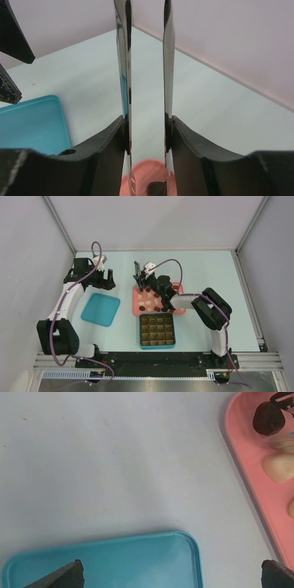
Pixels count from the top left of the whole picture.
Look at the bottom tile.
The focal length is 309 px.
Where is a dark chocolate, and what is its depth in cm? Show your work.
Position in the image: (268, 418)
Edges: (256, 408), (279, 431)
Apparent size = √((279 − 256)² + (431 − 408)²) = 33 px
Actual size ≈ 3.3 cm
Distance = focal length × actual size / apparent size = 309 × 3.3 / 33 = 30.9 cm
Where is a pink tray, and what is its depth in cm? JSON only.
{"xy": [243, 441], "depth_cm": 31.3}
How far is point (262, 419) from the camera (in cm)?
30.8
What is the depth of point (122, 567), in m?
0.302
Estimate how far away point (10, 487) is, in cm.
28.1
